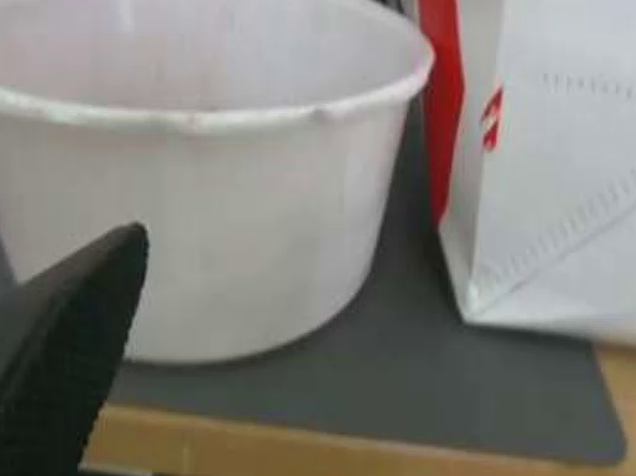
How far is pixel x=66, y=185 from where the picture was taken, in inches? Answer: 8.1
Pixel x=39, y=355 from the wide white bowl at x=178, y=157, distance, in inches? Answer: 4.7
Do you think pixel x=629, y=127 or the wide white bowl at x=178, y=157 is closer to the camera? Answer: wide white bowl at x=178, y=157
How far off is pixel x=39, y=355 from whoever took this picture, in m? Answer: 0.083
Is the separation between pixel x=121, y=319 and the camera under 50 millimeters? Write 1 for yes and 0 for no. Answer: 0
